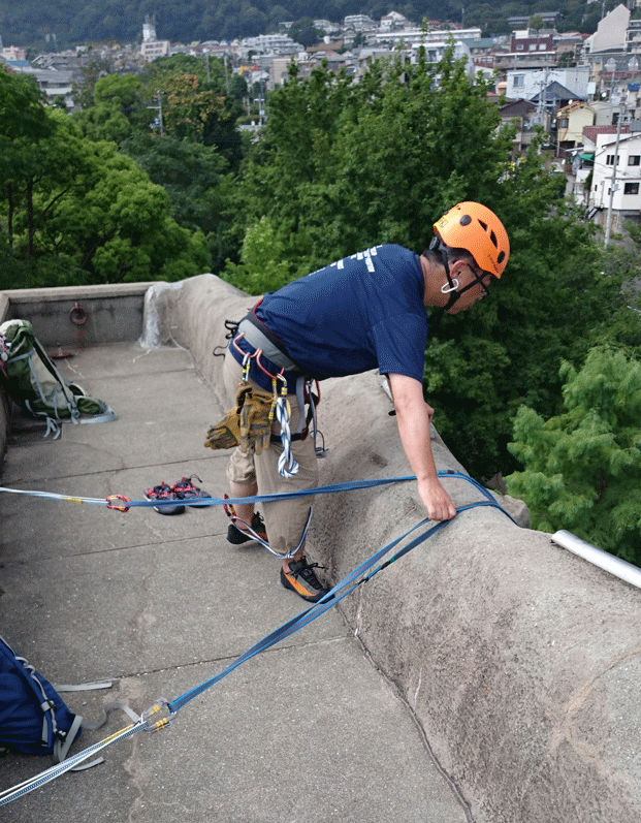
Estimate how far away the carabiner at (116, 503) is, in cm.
328.7
